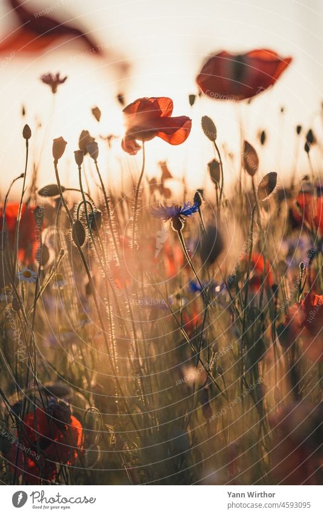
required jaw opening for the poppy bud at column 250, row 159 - 0.4 inches
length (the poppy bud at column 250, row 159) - 0.9 inches
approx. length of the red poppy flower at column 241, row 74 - 2.5 inches
